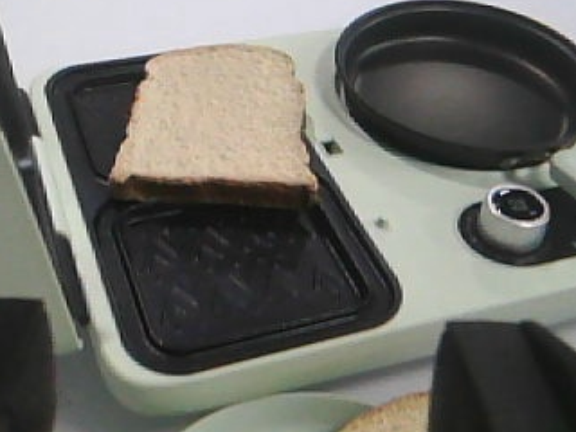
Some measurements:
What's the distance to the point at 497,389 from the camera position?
Approximately 9.8 cm.

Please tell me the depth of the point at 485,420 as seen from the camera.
Its depth is about 9.4 cm.

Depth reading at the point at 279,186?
The point at 279,186 sits about 45.2 cm away.

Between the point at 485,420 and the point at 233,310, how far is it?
32.7 cm or so.

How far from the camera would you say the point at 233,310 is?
Looks like 41.7 cm.

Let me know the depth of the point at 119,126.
The depth is 50.7 cm.

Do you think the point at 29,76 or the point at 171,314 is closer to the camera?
The point at 171,314 is closer to the camera.

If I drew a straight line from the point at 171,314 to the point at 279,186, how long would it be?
8.8 cm

